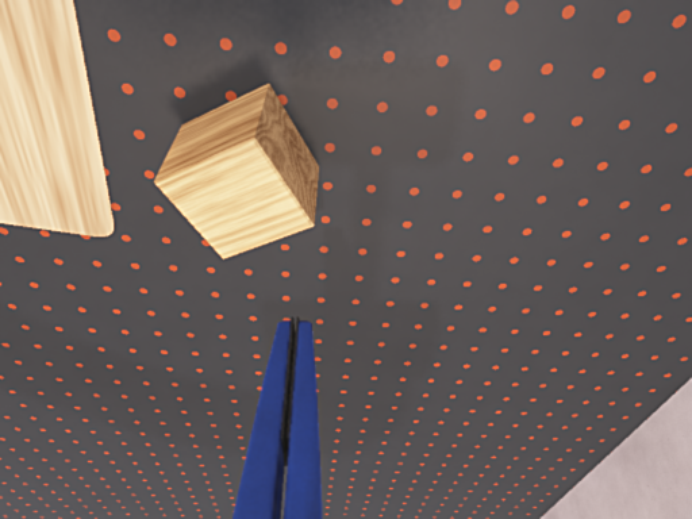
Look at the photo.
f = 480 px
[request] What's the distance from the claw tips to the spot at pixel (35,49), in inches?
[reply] approx 6.5 in
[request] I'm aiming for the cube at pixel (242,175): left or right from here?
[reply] Left, I think.
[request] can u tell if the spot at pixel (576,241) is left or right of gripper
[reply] The spot at pixel (576,241)? right.
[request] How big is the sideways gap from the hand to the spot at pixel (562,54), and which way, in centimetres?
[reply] Maybe 10.1 cm right.
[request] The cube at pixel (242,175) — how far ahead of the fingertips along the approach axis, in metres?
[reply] 0.073 m from the fingertips.
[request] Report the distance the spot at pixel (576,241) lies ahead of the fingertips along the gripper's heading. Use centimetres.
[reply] 11.7 cm or so.
